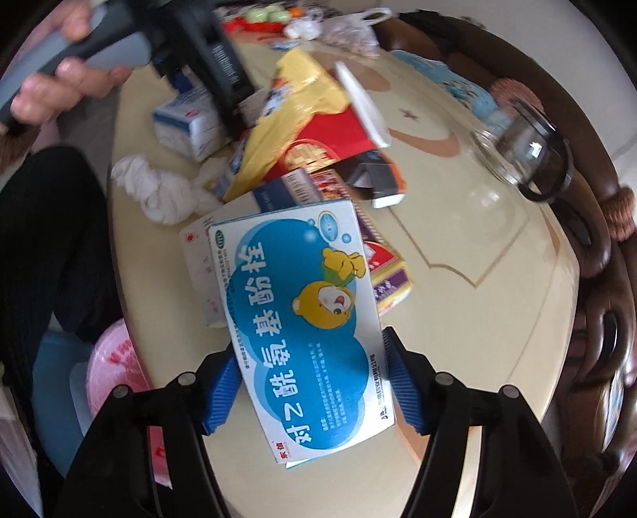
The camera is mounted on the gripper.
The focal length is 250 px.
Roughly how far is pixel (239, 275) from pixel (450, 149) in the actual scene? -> Roughly 0.375 m in a straight line.
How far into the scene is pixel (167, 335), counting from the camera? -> Estimated at 0.125 m.
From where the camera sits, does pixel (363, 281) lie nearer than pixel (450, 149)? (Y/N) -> Y
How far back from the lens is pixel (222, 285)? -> Roughly 0.085 m.
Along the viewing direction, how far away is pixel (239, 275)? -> Roughly 0.086 m from the viewpoint.
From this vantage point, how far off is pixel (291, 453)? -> Around 0.083 m.
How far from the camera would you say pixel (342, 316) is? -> Estimated at 0.092 m.
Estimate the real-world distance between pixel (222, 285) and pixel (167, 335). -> approx 0.077 m
